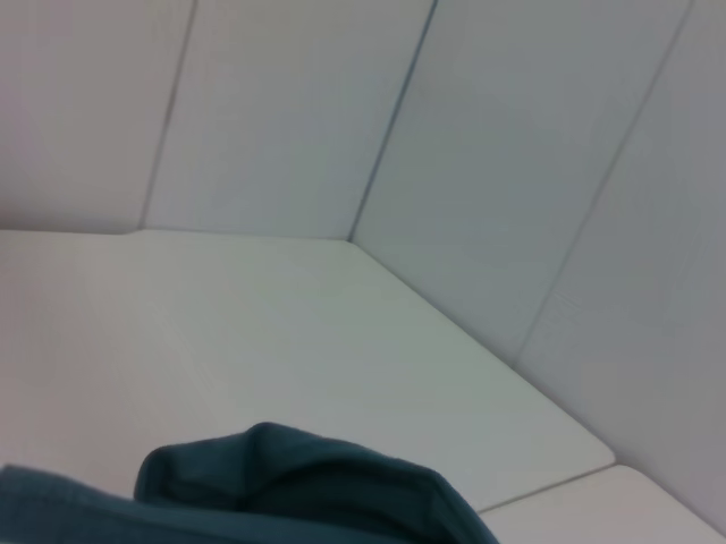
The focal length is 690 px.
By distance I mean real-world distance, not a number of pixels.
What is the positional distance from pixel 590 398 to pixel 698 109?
1.231 ft

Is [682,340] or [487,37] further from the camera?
[487,37]

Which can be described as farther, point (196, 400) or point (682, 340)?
point (682, 340)

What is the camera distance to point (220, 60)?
36.21 inches

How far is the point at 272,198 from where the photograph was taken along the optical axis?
108.5 cm

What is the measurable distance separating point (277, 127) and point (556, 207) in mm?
417

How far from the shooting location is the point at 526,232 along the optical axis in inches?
38.26

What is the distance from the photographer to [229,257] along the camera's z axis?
39.02 inches

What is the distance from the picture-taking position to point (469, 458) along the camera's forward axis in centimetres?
74.1

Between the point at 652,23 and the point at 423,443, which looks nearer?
the point at 423,443

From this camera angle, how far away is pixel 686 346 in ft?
2.660

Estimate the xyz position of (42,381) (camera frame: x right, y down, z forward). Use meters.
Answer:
(-0.276, 0.093, 0.616)

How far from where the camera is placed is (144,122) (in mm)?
899

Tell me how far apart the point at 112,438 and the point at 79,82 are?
0.458 metres

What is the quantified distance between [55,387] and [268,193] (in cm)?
52.9

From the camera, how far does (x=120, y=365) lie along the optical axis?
0.675 metres

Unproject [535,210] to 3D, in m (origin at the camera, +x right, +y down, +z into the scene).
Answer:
(0.250, -0.092, 0.960)
